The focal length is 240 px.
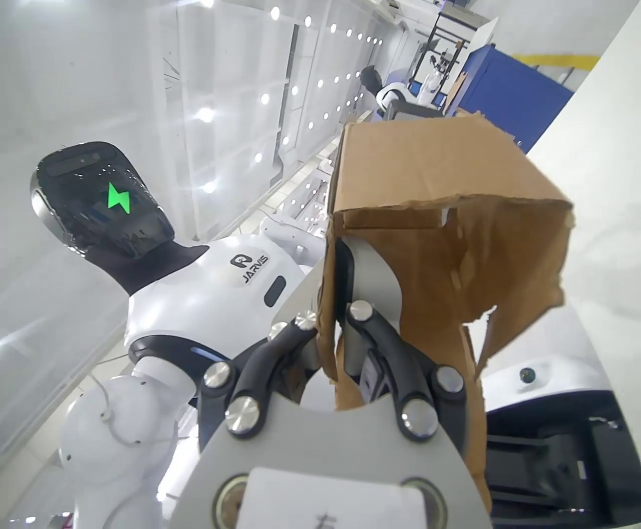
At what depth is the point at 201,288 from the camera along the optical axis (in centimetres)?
36.9

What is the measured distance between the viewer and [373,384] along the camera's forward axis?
79 mm

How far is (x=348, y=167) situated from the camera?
10.2 cm

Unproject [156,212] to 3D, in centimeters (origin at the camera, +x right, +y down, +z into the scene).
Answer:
(-33.6, -8.4, 45.1)

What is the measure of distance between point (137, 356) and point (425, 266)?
41.2cm

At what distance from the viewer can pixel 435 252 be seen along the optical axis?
167 mm

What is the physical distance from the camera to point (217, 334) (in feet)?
1.120

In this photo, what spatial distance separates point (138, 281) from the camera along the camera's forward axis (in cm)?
41.7

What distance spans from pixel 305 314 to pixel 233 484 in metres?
0.053

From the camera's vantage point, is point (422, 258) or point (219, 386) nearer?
point (219, 386)

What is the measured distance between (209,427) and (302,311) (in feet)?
0.156

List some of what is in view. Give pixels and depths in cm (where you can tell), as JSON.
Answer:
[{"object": "table", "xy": [601, 166]}, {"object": "carton", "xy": [441, 166], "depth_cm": 9.7}]

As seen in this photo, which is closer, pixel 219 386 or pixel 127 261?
pixel 219 386

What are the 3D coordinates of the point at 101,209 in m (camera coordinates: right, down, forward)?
(-0.385, -0.079, 0.379)

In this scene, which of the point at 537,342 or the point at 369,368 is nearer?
the point at 369,368

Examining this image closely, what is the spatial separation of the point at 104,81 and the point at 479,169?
4.401 m

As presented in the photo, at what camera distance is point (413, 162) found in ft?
0.332

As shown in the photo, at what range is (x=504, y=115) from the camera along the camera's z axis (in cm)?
106.8
